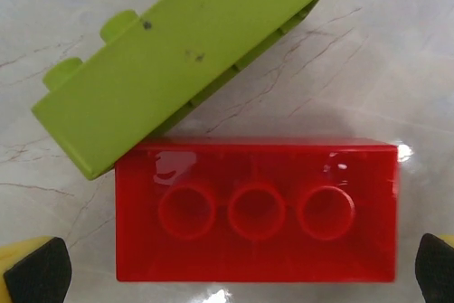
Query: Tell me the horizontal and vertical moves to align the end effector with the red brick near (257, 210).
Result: Move 0.003 m right and 0.017 m up to align with the red brick near (257, 210).
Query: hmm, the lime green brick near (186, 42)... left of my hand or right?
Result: Pretty sure it's left.
